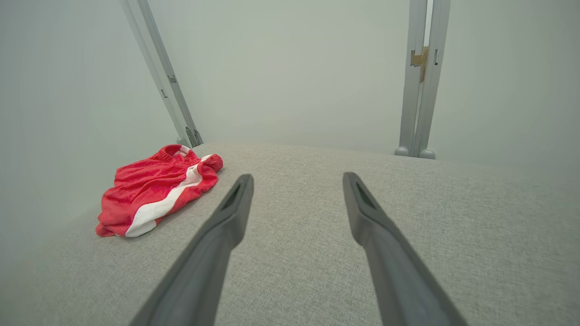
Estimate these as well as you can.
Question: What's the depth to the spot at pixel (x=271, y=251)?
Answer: Depth: 0.251m.

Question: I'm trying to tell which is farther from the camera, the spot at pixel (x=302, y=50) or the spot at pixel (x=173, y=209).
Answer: The spot at pixel (x=302, y=50) is further.

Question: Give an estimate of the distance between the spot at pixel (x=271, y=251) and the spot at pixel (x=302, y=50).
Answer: 0.609m

